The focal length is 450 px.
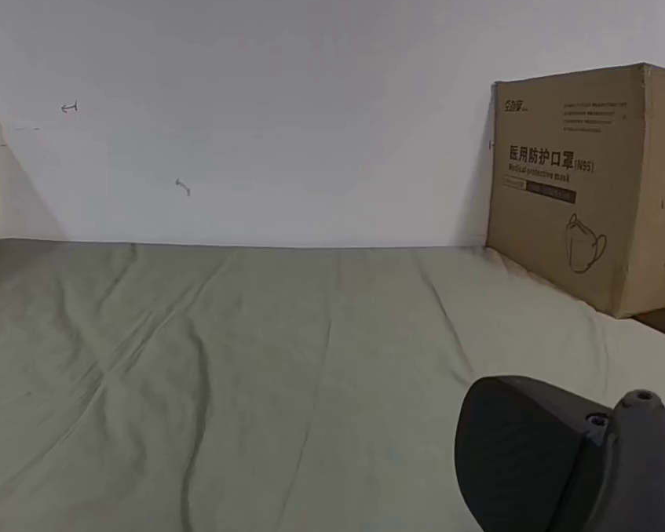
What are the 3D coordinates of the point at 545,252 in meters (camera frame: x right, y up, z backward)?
(0.557, 0.013, -1.110)

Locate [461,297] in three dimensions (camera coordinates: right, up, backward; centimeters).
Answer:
(27.5, -7.3, -94.7)

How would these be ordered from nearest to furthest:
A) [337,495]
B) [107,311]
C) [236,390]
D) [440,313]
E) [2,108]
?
[337,495] < [236,390] < [107,311] < [440,313] < [2,108]

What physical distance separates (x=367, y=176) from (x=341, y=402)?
0.832 meters

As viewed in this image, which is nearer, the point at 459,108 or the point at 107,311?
the point at 107,311

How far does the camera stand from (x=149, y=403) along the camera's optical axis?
50.5 centimetres

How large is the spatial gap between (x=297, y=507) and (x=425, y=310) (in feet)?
1.804

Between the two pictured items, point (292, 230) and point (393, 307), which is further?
point (292, 230)

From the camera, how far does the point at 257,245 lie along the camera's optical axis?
1267 millimetres

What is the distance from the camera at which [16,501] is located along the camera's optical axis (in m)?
0.307

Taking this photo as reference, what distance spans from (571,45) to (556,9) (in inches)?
5.11

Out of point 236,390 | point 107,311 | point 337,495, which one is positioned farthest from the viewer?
point 107,311

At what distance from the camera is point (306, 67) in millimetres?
1150

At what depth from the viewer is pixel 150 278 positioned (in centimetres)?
92.7

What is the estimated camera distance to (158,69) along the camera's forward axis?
41.89 inches

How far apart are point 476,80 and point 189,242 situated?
3.238 ft

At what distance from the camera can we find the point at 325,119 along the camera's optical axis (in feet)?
3.951

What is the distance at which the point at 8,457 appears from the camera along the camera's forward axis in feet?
1.166

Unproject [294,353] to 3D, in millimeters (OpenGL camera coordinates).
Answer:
(-53, -134, -680)

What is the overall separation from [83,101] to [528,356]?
1.224m

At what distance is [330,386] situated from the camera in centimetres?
59.9

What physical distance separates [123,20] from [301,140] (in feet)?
2.016

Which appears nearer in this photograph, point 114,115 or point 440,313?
point 440,313
